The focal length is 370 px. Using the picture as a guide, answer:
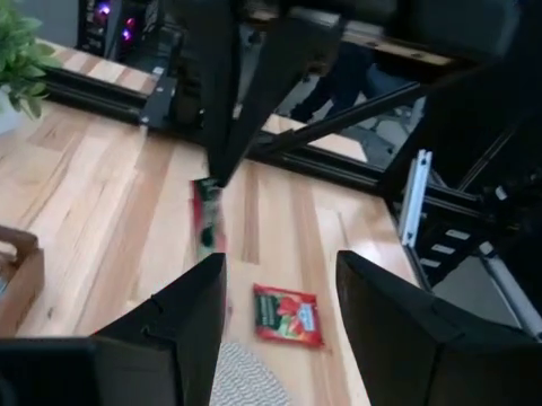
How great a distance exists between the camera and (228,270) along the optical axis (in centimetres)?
40.3

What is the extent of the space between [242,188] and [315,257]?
14.3 centimetres

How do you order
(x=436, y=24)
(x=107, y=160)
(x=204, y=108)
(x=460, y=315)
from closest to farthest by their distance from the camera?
1. (x=460, y=315)
2. (x=436, y=24)
3. (x=204, y=108)
4. (x=107, y=160)

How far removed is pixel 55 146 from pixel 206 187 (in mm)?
377

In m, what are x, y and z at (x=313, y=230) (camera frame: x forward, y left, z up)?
(0.510, -0.057, -0.038)

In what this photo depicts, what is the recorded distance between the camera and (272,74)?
0.494 feet

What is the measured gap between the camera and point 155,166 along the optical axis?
48.9cm

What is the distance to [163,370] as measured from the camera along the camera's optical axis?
0.052 meters

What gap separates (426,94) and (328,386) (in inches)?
15.65

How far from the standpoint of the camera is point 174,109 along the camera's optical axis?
54.0 centimetres

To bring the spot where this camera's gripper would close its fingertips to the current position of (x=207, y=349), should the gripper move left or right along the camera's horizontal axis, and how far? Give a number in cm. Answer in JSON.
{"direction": "left", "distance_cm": 1.8}

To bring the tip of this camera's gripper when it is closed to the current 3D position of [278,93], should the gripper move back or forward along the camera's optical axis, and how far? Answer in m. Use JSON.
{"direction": "forward", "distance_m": 0.044}

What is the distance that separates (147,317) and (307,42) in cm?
11.6

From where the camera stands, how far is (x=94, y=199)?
16.01 inches

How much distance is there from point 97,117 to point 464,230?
2.155ft

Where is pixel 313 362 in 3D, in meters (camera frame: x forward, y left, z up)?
(0.357, -0.041, -0.156)

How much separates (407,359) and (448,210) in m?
0.661

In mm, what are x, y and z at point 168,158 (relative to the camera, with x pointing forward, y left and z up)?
(513, 146, 63)

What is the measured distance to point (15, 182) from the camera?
0.382 m

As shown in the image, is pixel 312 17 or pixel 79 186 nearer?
pixel 312 17

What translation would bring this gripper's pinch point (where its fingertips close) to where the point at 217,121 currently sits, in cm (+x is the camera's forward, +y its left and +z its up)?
(4.9, 2.7, 5.6)

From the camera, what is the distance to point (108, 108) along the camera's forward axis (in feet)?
1.719

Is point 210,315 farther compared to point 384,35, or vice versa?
point 384,35

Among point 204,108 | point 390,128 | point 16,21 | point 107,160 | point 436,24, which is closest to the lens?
point 436,24

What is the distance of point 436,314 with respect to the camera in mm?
69

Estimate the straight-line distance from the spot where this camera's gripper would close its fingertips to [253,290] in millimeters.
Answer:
296

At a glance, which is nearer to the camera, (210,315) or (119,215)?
(210,315)
